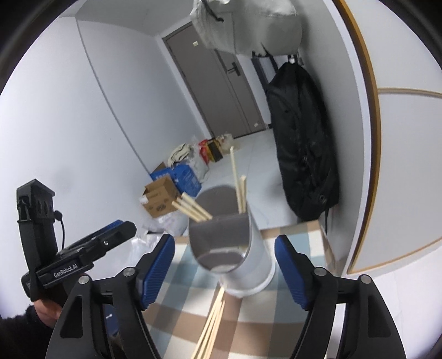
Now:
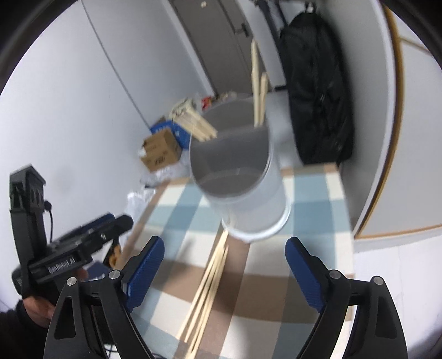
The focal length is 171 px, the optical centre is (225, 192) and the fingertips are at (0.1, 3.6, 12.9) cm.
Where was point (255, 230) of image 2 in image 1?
[246, 288]
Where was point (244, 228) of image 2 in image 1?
[236, 287]
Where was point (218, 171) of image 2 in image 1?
[212, 249]
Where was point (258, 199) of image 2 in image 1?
[245, 269]
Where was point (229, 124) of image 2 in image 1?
[219, 208]
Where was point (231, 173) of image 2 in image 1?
[222, 251]
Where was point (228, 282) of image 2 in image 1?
[225, 327]
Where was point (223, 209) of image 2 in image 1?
[217, 278]
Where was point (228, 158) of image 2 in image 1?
[220, 236]
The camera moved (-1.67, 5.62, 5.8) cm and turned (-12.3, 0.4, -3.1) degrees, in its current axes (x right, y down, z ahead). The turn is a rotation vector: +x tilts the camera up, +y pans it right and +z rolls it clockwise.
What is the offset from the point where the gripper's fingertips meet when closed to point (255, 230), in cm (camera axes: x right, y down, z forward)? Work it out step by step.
Same point in image 1: (246, 288)
Lens distortion: too large to triangulate
Estimated depth ≈ 23.5 cm
Right of the camera ≈ 4.2 cm
Down from the camera ≈ 5.4 cm
Offset = (right, down, depth) - fingertips = (4.2, 5.4, 23.5) - (0.1, 3.6, 12.9) = (4.1, 1.8, 10.6) cm
Would the fingertips close on that exact spot? no
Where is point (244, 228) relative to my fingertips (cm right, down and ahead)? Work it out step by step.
Same point in image 1: (236, 287)
Lens distortion: too large to triangulate
Estimated depth ≈ 23.6 cm
Right of the camera = (x - centre x) · depth / focal length = (244 - 225) · 23.6 / 171 = 2.6 cm
Down from the camera = (y - centre y) · depth / focal length = (228 - 192) · 23.6 / 171 = 5.0 cm
Offset = (right, down, depth) - fingertips = (2.6, 5.0, 23.6) - (0.1, 3.6, 12.9) = (2.5, 1.4, 10.7) cm
Would the fingertips close on that exact spot? no
